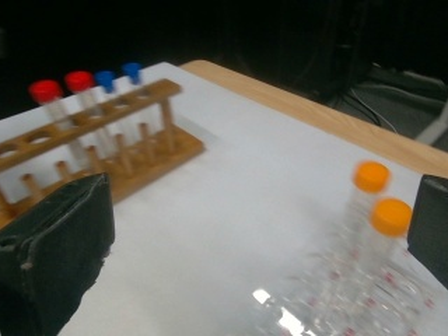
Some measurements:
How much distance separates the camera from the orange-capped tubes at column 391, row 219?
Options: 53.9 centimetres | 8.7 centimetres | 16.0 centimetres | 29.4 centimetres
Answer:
16.0 centimetres
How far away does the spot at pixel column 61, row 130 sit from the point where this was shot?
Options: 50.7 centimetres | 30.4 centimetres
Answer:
30.4 centimetres
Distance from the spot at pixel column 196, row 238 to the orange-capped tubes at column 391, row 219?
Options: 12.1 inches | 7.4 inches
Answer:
7.4 inches
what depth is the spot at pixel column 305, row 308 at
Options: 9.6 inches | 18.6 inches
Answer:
9.6 inches
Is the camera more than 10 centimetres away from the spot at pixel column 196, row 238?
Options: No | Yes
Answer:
Yes
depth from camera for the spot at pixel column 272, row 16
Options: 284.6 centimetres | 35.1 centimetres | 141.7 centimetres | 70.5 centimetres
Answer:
141.7 centimetres
